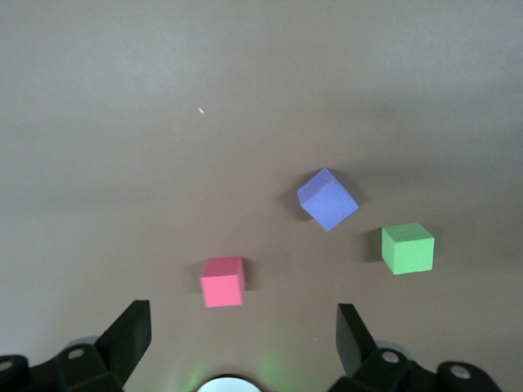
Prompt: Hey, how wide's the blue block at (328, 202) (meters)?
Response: Around 0.080 meters, I'd say.

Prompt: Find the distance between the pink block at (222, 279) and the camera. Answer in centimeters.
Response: Approximately 51.2 centimeters.

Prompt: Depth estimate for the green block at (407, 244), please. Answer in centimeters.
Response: I'd estimate 48.8 centimeters.

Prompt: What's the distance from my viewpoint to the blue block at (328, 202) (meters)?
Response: 0.460 meters or so.

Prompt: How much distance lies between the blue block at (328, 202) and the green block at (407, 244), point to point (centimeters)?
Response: The distance is about 14.7 centimeters.

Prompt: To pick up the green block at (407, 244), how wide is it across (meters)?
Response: 0.080 meters or so.

